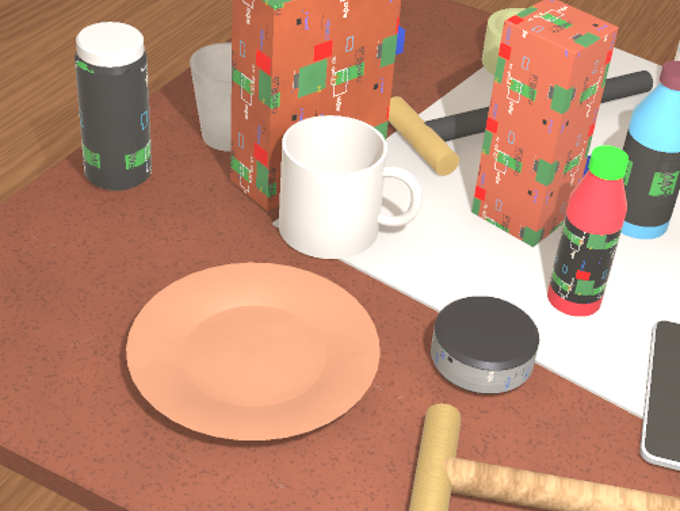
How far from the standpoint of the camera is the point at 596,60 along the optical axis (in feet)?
3.157

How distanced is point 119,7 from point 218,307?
1.842 meters

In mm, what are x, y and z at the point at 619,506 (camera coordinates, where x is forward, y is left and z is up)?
(809, -198, -177)

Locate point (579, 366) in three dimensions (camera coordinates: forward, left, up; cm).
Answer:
(94.1, -19.7, -9.2)

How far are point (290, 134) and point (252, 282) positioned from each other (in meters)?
0.137

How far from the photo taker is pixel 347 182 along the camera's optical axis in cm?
97.3

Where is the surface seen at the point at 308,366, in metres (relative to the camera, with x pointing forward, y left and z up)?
(0.921, 0.025, -0.088)

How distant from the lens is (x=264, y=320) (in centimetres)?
95.9

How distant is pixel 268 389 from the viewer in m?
0.900

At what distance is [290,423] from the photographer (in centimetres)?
86.3

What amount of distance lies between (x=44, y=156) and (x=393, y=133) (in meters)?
1.182

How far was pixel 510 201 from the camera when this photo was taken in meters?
1.049

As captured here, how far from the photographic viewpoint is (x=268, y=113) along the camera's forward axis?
3.293 ft

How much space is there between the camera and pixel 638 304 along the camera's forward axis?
100.5 cm

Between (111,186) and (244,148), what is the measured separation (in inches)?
5.03

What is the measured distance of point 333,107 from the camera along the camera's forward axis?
1.052 m
